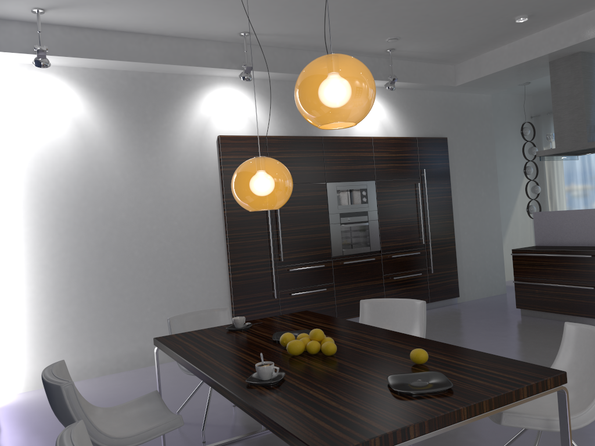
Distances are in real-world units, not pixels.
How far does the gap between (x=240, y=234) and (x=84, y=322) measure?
192 cm

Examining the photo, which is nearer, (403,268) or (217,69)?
(217,69)

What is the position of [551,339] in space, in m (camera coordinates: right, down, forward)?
(2.65, 1.21, 5.36)

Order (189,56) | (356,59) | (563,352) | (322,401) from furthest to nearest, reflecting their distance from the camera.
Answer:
(189,56), (563,352), (356,59), (322,401)

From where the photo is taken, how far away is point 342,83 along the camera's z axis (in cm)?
209

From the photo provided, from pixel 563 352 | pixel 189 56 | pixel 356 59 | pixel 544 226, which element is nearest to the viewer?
pixel 356 59

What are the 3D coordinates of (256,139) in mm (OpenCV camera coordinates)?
(-492, -1008, 6188)

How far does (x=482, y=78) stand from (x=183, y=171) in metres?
4.33

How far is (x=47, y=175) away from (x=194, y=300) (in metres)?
2.01

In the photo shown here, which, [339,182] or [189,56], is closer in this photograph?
[189,56]

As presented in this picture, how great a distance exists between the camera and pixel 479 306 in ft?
24.2

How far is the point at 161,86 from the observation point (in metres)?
5.72

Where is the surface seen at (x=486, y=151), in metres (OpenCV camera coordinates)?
(3.00, -1.14, 8.18)

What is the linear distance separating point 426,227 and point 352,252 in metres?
1.34

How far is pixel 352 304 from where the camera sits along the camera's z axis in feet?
22.2

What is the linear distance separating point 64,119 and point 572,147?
19.3ft

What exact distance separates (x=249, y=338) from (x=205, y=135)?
3469 mm

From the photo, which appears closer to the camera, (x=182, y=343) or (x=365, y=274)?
(x=182, y=343)

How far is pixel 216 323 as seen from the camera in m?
4.08

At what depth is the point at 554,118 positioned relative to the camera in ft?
21.5

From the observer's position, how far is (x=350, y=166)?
6830 millimetres

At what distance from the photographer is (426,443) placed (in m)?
3.22

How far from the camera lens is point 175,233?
5.74 meters
